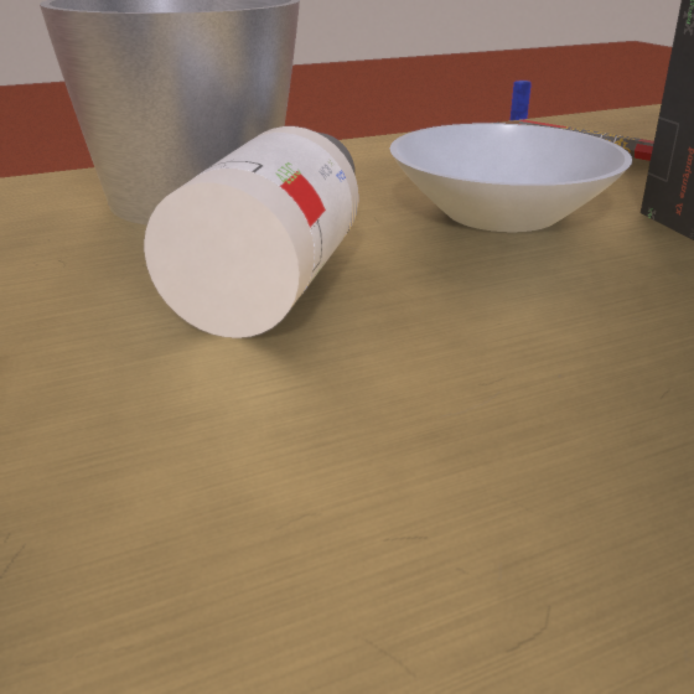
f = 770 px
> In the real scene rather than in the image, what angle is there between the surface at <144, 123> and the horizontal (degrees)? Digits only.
80
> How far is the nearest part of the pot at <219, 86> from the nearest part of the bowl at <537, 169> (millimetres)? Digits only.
47
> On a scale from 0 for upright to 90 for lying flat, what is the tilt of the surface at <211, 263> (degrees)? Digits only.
0
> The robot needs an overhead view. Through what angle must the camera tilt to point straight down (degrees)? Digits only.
61
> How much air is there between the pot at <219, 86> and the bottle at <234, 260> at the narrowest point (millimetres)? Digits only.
14
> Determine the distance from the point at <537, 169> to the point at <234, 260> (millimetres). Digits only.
189
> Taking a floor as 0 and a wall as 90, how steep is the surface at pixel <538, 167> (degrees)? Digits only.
45
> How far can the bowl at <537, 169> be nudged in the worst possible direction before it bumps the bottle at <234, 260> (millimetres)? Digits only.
19
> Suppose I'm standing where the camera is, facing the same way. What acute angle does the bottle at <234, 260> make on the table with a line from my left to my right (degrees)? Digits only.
75
